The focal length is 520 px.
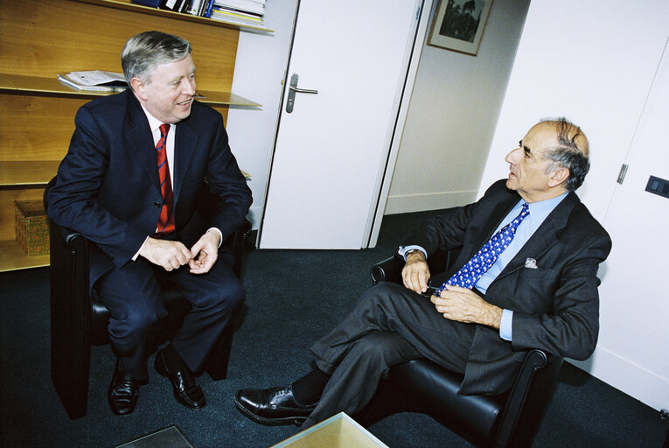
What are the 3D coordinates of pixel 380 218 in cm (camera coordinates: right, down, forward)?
(34, -4, 384)

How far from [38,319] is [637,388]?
2.88m

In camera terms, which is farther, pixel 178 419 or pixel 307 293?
pixel 307 293

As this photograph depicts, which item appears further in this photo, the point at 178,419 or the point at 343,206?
the point at 343,206

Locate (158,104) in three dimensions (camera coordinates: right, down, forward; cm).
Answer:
(-63, -43, 186)

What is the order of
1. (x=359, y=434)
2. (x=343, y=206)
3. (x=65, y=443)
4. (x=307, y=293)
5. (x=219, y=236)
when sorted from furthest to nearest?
1. (x=343, y=206)
2. (x=307, y=293)
3. (x=219, y=236)
4. (x=65, y=443)
5. (x=359, y=434)

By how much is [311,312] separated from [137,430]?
1.15 metres

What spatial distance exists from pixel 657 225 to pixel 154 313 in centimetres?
227

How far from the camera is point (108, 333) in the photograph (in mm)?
1791

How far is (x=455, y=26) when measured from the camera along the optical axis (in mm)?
4285

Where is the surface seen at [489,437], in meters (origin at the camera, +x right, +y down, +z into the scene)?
(0.50, 0.68, 1.66)

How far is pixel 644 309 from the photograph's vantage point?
2.53 metres

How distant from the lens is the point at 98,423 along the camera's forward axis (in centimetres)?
182

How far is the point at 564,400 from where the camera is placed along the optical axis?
8.11 feet

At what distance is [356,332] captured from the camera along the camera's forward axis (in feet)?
6.04

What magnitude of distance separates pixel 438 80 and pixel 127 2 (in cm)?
268

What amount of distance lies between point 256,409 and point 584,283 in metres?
1.24

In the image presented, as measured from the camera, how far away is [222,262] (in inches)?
82.0

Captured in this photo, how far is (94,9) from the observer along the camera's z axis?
8.39ft

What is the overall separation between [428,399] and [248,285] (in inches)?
56.5

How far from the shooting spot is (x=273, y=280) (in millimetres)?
3041

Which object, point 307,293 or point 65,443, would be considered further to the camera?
point 307,293

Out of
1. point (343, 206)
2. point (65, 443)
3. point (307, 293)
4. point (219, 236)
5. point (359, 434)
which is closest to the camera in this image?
point (359, 434)
